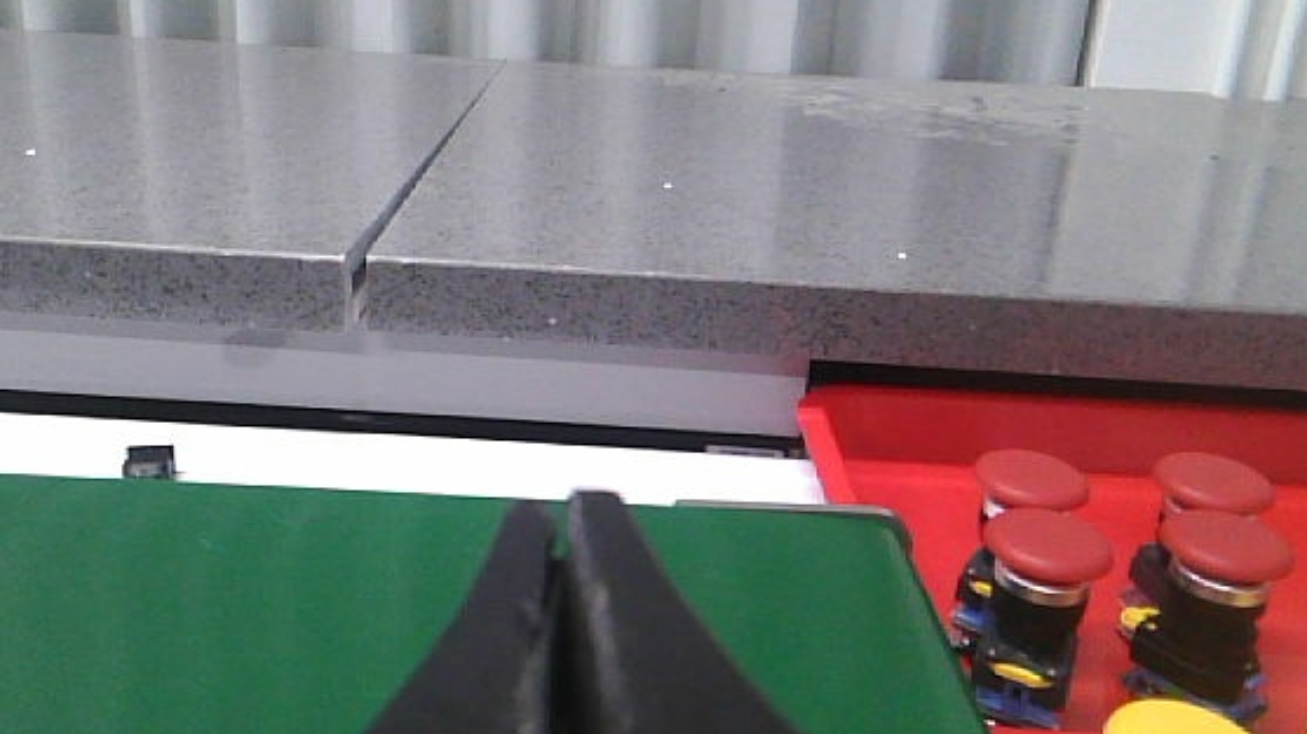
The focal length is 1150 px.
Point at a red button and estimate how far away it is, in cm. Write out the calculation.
Pixel: (1045, 545)
Edge pixels: (989, 547), (1108, 547)
Apparent span = 1108 - 989 = 119 px
Physical span: about 3.5 cm
Distance from the camera = focal length * physical span / apparent span = 1150 * 3.5 / 119 = 33.8 cm
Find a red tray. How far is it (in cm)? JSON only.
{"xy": [895, 449], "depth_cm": 56.3}
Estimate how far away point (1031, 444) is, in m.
0.561
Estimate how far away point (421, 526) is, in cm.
37.4
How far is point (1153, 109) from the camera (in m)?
0.981
